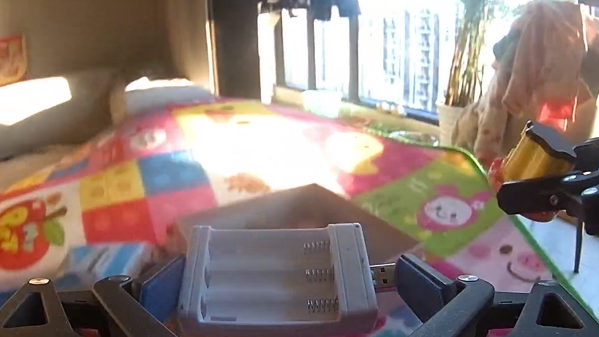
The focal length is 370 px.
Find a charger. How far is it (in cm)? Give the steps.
Position in the image: (278, 277)
Endpoints: (180, 284), (373, 280)
Apparent span = sqrt((373 - 180)^2 + (284 - 280)^2) = 193 px
Actual span ≈ 6.8 cm
Distance = focal length * actual span / apparent span = 370 * 6.8 / 193 = 13.0 cm
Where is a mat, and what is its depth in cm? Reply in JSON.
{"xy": [134, 184], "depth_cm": 49.9}
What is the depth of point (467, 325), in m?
0.073
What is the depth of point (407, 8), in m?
2.524
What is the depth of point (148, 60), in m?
1.428
